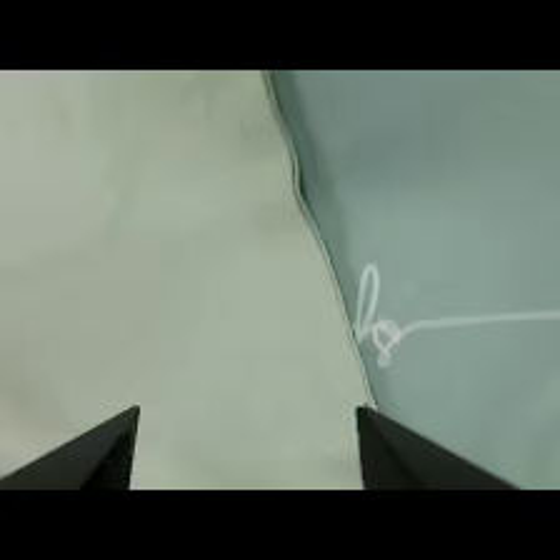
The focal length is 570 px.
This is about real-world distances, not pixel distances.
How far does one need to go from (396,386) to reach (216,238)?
107 mm

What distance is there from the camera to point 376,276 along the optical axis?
0.238m

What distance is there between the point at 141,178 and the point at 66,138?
0.049 m

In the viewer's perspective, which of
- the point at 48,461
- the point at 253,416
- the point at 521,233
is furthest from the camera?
the point at 253,416

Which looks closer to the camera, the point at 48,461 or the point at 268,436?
the point at 48,461

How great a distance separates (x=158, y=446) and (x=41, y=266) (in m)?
0.130

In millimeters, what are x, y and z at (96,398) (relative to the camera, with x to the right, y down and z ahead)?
(-95, 56, 369)

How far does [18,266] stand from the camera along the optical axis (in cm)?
35.2

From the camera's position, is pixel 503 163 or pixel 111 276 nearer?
pixel 503 163

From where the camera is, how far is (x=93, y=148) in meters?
0.287

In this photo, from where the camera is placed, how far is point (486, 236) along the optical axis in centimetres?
21.0

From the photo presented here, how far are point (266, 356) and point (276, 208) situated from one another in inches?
3.00

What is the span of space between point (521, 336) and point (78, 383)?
0.870ft

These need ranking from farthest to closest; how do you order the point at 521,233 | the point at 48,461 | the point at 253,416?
the point at 253,416
the point at 521,233
the point at 48,461

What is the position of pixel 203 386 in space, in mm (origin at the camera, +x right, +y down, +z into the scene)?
(-22, 41, 316)

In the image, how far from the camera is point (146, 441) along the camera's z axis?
0.358m

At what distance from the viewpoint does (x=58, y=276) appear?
340mm

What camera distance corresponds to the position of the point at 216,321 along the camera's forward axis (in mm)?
292

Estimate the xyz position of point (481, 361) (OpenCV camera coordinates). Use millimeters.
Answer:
(95, 20, 230)

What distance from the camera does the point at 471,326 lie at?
0.225 meters

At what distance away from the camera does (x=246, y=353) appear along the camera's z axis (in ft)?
0.954

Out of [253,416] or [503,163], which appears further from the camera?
[253,416]
